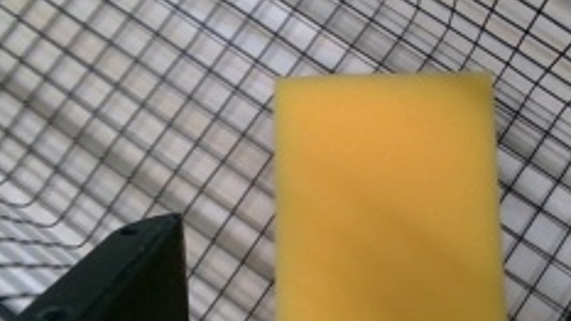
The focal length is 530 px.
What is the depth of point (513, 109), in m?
0.200
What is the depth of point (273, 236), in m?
0.196
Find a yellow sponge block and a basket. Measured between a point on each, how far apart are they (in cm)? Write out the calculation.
Yellow sponge block: pixel (390, 275), depth ≈ 15.8 cm
Basket: pixel (57, 47), depth ≈ 20.7 cm
Gap in the image plane ≈ 15.0 cm
Depth gap = 20.7 - 15.8 = 4.9 cm
Distance = √(gap in the image plane² + depth gap²) = √(15.0² + 4.9²) = 15.8 cm
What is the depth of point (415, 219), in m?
0.160
